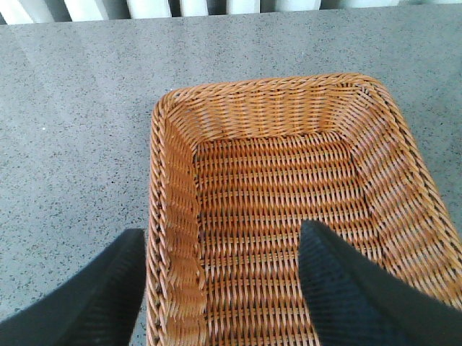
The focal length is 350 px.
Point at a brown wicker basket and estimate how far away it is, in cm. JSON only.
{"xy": [267, 88], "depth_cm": 37.5}
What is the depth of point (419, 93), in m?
0.462
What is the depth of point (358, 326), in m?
0.078
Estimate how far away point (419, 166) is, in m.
0.323
